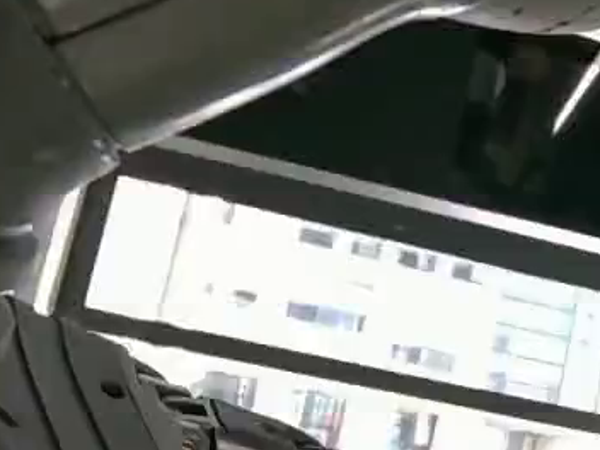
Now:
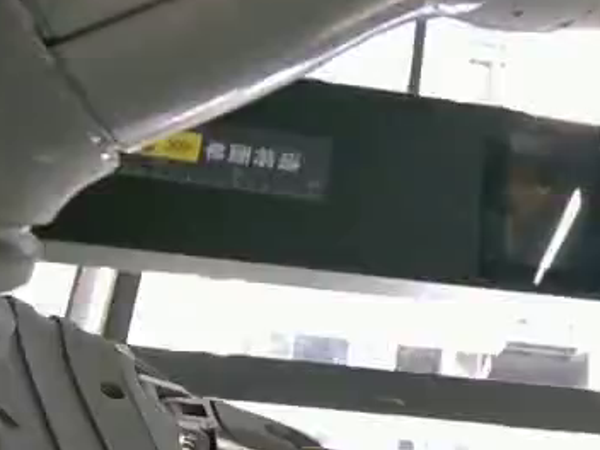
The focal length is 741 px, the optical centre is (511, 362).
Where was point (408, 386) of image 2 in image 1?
[410, 214]
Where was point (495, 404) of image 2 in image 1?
[494, 246]
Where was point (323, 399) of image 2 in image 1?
[324, 215]
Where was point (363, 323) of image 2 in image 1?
hidden
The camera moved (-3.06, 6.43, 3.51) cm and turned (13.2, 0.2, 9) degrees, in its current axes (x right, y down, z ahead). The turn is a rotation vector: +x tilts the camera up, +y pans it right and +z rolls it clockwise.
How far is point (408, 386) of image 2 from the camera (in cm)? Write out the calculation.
Match in image 1: (410, 214)
Lens distortion: small
Corrected for the turn = (410, 214) rotated by (-13.2, -0.2, -9) degrees = (401, 403)
Disparity in y = 403 - 386 = 17 px
Pixels from centre = 403 - 362 = 41 px
Depth = (focal length * move down - pixels from centre * move ahead) / disparity = (741 * 6.43 - 41 * 3.51) / 17 = (4764.63 - 143.91) / 17 = 4620.72 / 17 = 271.8 cm
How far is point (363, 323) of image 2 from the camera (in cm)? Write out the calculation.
Match in image 1: hidden, so can't triangulate
Depth ≈ 276.1 cm
